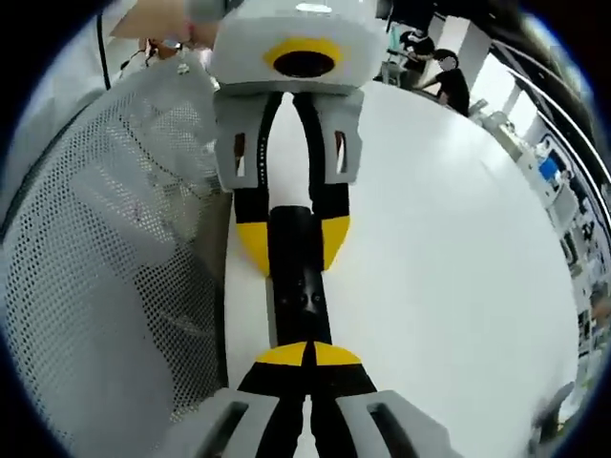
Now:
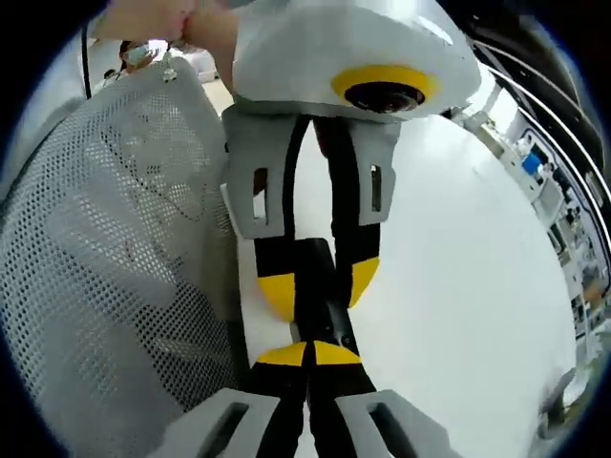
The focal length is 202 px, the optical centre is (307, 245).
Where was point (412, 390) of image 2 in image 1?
[386, 368]
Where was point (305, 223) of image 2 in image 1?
[292, 194]
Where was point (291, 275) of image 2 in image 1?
[264, 223]
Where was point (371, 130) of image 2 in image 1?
[334, 101]
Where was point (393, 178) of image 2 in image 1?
[359, 144]
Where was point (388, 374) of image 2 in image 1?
[359, 344]
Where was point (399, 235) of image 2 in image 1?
[386, 211]
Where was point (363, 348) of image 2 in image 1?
[334, 313]
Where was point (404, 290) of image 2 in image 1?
[385, 263]
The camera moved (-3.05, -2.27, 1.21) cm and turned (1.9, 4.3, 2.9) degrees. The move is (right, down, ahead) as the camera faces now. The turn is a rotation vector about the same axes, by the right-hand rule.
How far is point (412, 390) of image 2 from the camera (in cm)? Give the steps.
In image 1: (386, 368)
Lens distortion: too large to triangulate
Depth ≈ 11.9 cm
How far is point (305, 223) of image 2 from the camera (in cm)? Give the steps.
In image 1: (292, 194)
Lens distortion: small
With the camera's turn undone = (292, 194) rotated by (-1.9, -4.3, -2.9) degrees = (274, 202)
Disparity in x = 274 − 305 = -31 px
Pixels from centre = 274 − 307 = -33 px
Depth = (focal length × move right − pixels from centre × move ahead) ÷ disparity = (202 × (-3.05) − (-33) × 1.21) ÷ (-31) = (-616.1 − (-39.93)) ÷ (-31) = -576.17 ÷ (-31) = 18.6 cm
